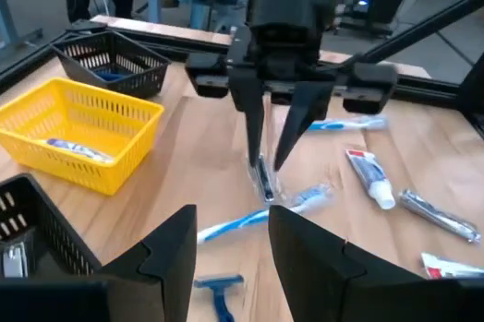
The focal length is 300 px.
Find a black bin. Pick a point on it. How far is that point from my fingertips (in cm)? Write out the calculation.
Where the fingertips would meet: at (235, 221), depth ≈ 11.0 cm
Black bin: at (107, 61), depth ≈ 51.2 cm
Forward = object depth - fingertip depth = 51.2 - 11.0 = 40.2 cm
Right of the fingertips ≈ -18.2 cm
Down from the fingertips ≈ -20.4 cm
Distance = sqrt(forward^2 + right^2 + down^2) = sqrt(40.2^2 + (-18.2)^2 + (-20.4)^2) = 48.6 cm
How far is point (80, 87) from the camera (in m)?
0.358
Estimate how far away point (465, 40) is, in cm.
314.8
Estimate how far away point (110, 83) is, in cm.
37.3
